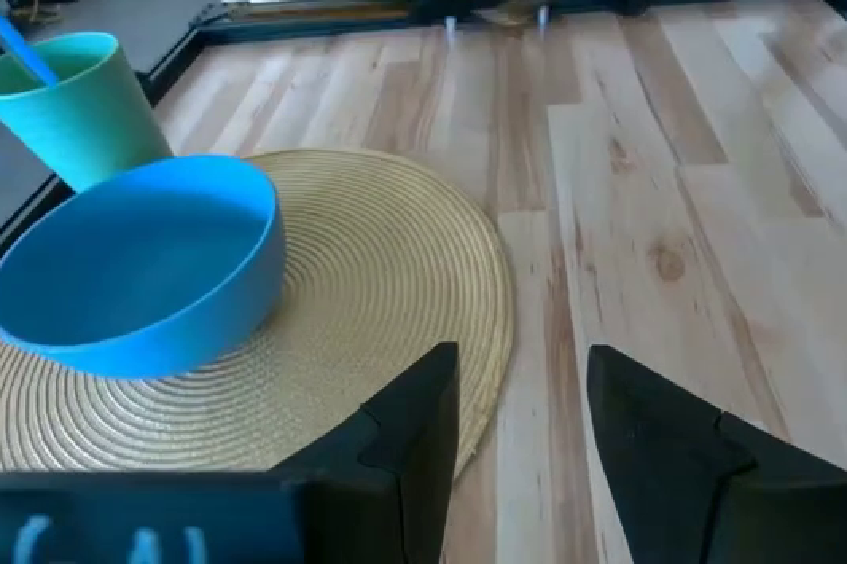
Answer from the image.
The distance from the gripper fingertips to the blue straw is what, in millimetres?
331

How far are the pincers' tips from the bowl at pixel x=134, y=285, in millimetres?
319

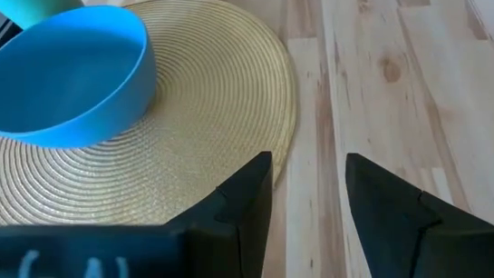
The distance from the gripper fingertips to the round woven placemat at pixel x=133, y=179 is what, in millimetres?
215

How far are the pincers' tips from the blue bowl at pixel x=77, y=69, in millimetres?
318

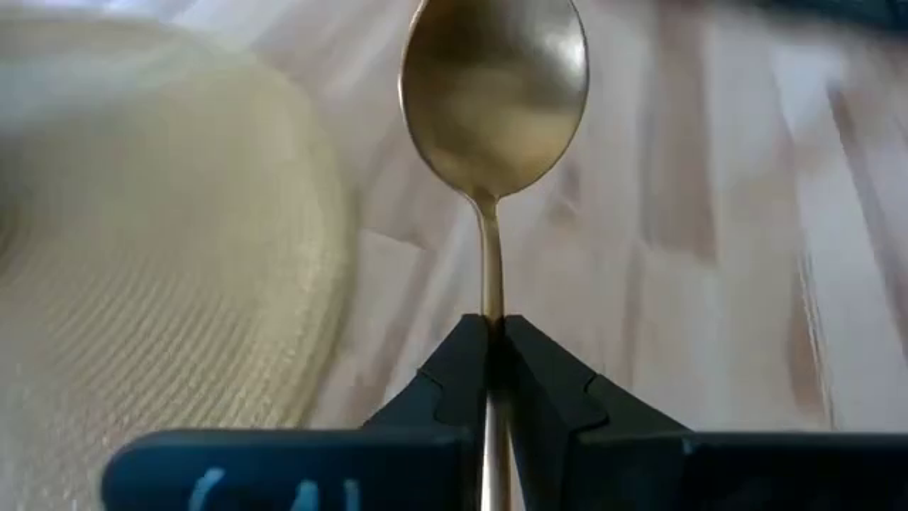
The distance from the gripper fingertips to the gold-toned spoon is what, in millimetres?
62

